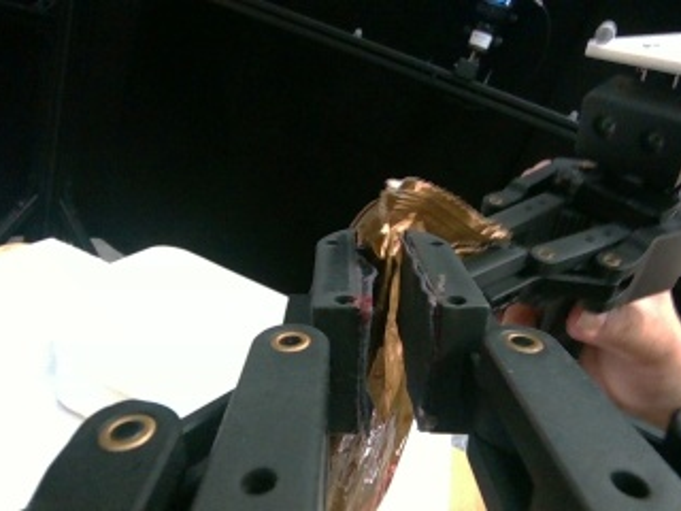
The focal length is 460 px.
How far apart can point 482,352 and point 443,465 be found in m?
0.403

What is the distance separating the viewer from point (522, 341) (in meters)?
0.074

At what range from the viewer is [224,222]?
1272 mm

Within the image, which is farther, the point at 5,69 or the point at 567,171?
the point at 5,69

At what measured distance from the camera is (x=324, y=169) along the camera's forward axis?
1.150 metres

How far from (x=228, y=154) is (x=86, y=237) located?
0.547 m

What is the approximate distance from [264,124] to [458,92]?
47.6 cm

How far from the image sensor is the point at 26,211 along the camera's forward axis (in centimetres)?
132.7

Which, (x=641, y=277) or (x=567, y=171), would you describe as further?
(x=567, y=171)

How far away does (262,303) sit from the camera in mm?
418

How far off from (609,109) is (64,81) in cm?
136.1

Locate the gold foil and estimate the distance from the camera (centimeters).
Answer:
(433,213), 16.9 centimeters

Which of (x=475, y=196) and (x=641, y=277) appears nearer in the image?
(x=641, y=277)

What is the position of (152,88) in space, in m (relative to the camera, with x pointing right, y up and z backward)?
(-0.505, 0.448, -1.231)

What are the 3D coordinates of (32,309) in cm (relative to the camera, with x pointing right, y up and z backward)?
(-28.3, -5.0, -41.9)

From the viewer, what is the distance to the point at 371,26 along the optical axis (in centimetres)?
110.2

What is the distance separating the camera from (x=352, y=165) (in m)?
1.129

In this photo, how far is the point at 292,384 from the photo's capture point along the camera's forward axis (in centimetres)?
6.2
